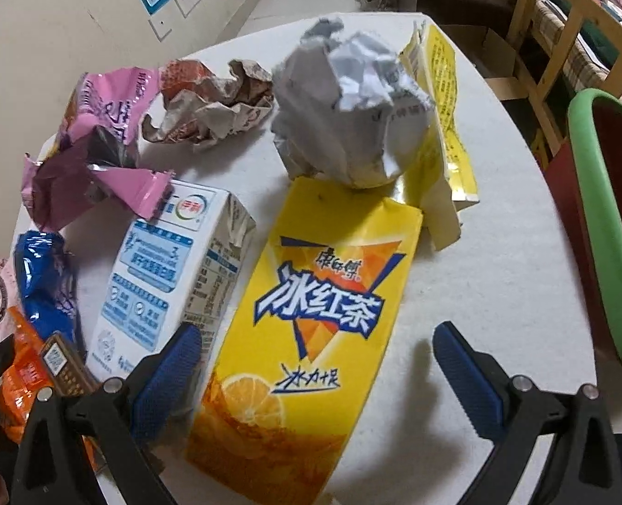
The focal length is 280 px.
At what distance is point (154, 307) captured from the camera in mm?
106

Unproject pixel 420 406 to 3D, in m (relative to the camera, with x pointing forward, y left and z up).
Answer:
(0.111, -0.051, -0.073)

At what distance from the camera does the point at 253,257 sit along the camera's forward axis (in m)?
0.147

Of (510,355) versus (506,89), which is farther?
(506,89)

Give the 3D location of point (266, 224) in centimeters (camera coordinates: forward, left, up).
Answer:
(15.2, 2.4, 1.5)

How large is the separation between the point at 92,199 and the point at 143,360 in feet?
0.431

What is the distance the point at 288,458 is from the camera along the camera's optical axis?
80 mm

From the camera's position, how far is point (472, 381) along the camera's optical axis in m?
0.073

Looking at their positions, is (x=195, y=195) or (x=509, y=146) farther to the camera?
(x=509, y=146)

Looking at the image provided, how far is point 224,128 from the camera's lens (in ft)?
0.479

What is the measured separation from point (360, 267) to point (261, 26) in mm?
1411

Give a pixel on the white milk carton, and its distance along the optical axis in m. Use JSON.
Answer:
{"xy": [166, 277], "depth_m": 0.109}

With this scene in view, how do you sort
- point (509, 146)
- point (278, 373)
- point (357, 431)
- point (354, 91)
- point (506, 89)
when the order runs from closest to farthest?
1. point (354, 91)
2. point (278, 373)
3. point (357, 431)
4. point (509, 146)
5. point (506, 89)

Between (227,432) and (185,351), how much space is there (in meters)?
0.035

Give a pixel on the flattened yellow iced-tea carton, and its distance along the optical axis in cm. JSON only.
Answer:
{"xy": [305, 323], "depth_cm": 9.5}

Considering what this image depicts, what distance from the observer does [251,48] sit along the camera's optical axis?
0.213 metres

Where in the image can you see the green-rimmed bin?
(595, 212)

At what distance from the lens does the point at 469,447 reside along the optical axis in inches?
3.88

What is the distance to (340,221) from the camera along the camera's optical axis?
104 mm

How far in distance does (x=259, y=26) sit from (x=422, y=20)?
1.203m
